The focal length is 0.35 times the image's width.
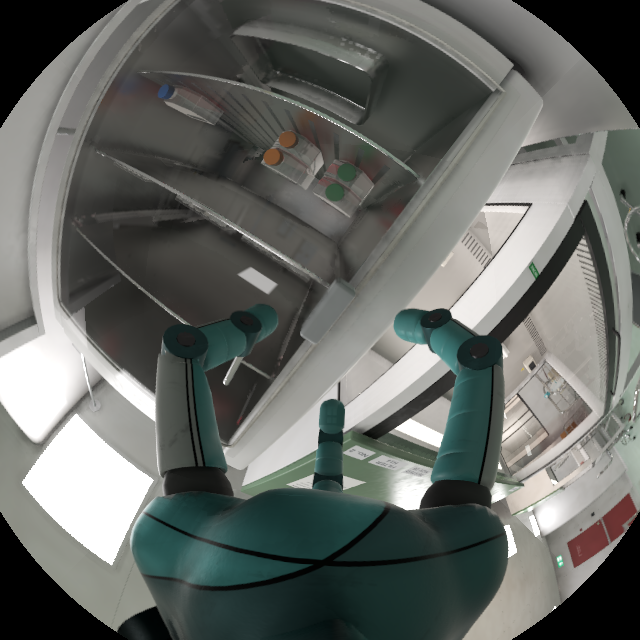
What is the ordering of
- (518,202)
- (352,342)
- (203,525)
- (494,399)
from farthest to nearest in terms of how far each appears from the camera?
(518,202) → (352,342) → (494,399) → (203,525)

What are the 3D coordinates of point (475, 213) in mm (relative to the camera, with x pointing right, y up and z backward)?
(150, 103, -164)

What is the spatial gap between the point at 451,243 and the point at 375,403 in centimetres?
34.2

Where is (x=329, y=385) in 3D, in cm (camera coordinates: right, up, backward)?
(1.1, -7.8, -25.8)

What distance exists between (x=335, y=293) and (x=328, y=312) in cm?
1.7

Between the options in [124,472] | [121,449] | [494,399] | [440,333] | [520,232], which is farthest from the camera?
[121,449]

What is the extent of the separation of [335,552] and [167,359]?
7.2 cm

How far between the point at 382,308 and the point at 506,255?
287mm

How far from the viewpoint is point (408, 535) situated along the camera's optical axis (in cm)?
1.8

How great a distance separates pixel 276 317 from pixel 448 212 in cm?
17.8

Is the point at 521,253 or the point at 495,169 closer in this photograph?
the point at 495,169

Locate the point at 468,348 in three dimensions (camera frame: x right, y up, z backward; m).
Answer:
(0.055, -0.011, -0.071)

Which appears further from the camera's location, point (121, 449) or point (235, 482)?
point (235, 482)

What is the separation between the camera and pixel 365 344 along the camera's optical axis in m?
0.231

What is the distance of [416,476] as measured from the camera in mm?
497

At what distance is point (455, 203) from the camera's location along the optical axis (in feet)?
0.533

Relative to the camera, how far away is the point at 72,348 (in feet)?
1.839

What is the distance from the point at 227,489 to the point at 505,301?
1.272 feet

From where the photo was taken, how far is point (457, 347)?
0.076 metres

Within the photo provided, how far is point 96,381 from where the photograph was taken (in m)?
0.822

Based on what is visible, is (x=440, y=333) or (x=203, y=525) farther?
(x=440, y=333)

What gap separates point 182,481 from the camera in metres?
0.036

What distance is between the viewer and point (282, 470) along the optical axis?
585 mm
